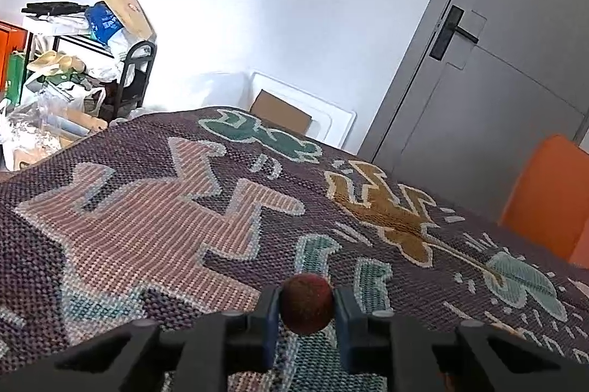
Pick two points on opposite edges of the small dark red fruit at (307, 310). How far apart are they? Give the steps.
True size: about 2.2 cm
Endpoints: (307, 273), (307, 335)
Size in the image = 335 - 273 = 62 px
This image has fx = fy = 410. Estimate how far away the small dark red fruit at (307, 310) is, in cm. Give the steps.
Depth = focal length * true size / size in the image = 410 * 2.2 / 62 = 14.5 cm
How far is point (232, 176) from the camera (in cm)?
32.5
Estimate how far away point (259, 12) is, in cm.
154.0
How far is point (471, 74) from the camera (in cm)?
151.2
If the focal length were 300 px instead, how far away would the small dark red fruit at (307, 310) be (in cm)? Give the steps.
Depth = focal length * true size / size in the image = 300 * 2.2 / 62 = 10.6 cm
